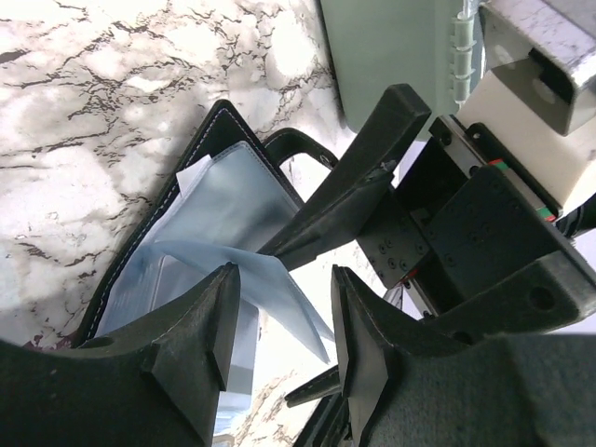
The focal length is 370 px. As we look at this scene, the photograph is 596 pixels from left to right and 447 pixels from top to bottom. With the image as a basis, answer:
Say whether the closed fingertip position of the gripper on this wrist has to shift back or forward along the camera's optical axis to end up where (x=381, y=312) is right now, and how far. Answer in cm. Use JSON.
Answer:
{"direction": "back", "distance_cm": 5.5}

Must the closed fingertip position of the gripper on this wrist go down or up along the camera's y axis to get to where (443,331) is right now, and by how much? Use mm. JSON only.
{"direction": "down", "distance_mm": 21}

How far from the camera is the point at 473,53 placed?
24.6 cm

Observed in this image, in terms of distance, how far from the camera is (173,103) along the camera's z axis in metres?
0.166

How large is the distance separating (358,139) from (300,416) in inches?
11.03

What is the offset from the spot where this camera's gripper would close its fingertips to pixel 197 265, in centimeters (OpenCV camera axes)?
(-4.1, -0.1, 1.9)

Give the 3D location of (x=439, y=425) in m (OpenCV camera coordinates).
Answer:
(0.019, 0.027, 0.050)

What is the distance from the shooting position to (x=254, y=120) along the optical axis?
0.738 ft

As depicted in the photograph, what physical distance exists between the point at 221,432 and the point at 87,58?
0.212 metres

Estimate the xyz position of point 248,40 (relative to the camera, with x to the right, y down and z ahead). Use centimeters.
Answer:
(-3.1, -10.9, 21.0)

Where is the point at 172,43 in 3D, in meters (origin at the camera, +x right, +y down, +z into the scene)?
(-0.057, -0.082, 0.161)

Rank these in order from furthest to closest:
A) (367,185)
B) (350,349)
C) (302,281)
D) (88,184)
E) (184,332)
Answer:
1. (302,281)
2. (367,185)
3. (88,184)
4. (350,349)
5. (184,332)

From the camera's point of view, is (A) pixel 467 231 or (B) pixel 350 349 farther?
(A) pixel 467 231

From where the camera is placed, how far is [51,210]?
122 millimetres

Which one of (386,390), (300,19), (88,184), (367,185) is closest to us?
(386,390)

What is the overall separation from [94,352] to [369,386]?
0.186 ft

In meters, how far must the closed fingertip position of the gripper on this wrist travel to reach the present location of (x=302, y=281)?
0.165

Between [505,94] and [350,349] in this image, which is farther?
[505,94]

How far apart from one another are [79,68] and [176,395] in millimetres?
115

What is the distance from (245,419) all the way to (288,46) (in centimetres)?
26.0

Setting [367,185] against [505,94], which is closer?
[505,94]

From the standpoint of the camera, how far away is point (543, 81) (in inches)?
4.56

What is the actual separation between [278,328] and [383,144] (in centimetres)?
17.7

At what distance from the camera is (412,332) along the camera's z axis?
80 millimetres

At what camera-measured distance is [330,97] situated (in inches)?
12.83

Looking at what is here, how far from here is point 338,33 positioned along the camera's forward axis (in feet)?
0.955

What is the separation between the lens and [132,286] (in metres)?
0.154
